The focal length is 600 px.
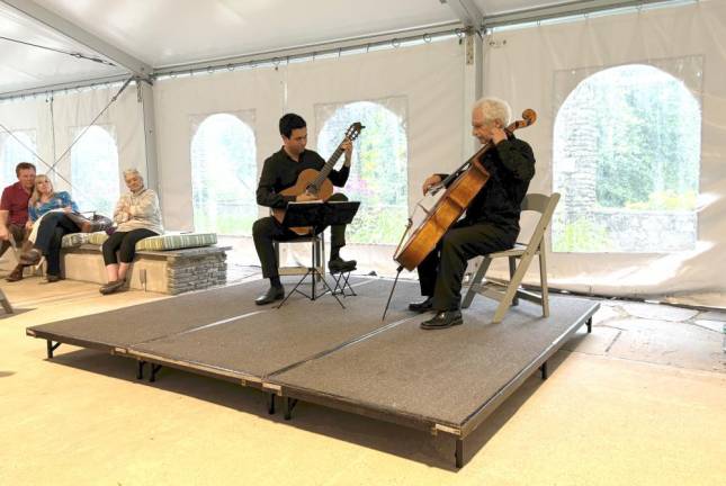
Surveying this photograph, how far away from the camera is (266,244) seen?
13.0 ft

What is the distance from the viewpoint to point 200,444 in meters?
2.24

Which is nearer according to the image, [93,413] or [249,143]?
[93,413]

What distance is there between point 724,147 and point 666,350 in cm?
185

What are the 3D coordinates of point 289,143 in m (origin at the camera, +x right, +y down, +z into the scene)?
(-0.49, -0.66, 4.01)

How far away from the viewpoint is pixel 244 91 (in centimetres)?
648

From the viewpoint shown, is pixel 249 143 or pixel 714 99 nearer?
pixel 714 99

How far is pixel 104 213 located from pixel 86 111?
4.24ft

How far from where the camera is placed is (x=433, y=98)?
5.40 m

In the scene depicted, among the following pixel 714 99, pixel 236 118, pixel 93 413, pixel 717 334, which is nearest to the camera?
pixel 93 413

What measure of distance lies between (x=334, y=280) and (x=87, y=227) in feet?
9.46

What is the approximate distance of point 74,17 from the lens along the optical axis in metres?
6.02

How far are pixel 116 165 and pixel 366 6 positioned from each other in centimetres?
407

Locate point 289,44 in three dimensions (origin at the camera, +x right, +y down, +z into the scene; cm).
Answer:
(-73, -198, 601)

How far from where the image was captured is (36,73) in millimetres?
7535

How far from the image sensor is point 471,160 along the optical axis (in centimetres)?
308

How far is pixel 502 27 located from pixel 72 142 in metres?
5.61

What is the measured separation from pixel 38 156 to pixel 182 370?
6.34 m

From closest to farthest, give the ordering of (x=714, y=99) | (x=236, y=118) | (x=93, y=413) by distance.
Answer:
(x=93, y=413), (x=714, y=99), (x=236, y=118)

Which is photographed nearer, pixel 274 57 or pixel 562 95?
pixel 562 95

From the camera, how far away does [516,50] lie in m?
4.98

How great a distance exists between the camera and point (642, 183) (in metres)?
4.62

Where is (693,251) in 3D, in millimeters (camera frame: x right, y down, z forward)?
(2457, 63, 4480)
